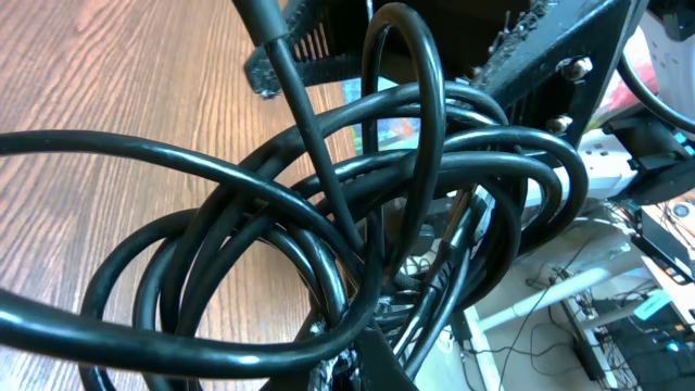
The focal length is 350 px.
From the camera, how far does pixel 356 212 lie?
89 millimetres

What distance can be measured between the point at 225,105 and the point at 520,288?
2.020 meters

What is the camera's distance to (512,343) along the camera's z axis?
1.697m

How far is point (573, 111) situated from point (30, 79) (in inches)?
20.78

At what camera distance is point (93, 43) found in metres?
0.471

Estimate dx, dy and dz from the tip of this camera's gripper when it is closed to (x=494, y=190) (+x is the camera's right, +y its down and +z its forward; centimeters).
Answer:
(4.3, -3.5, 0.5)

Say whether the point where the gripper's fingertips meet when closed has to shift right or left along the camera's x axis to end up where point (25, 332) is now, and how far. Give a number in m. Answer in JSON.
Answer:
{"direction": "left", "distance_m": 0.037}

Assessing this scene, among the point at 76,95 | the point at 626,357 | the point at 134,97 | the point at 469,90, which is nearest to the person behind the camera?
the point at 469,90

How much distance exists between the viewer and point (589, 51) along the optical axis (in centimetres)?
10.4

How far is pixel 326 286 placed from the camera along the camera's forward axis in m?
0.082

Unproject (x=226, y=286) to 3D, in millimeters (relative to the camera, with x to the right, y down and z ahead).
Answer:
(-130, 96, 375)

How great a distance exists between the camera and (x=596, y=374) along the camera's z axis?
1.884m

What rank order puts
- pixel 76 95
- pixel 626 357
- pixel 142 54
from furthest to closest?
pixel 626 357 → pixel 142 54 → pixel 76 95

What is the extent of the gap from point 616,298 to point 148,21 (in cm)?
288.3

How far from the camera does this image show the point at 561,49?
0.326ft

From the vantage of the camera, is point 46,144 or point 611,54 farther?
point 611,54

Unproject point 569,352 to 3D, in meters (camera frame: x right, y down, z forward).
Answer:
(1.203, 0.851, 1.904)

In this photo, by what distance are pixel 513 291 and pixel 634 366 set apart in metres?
0.906

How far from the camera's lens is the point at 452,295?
10.6 centimetres

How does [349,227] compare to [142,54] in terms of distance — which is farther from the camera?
[142,54]

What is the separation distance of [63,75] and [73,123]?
0.077m

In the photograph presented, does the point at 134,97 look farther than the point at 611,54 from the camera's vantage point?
Yes

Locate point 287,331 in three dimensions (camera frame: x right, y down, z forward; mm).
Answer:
(-66, 146, 380)

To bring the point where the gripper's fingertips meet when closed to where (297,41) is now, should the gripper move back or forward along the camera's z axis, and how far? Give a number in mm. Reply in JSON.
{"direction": "forward", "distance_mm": 74}

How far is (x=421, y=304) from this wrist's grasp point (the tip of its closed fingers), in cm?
2.4

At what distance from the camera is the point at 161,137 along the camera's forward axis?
0.438m
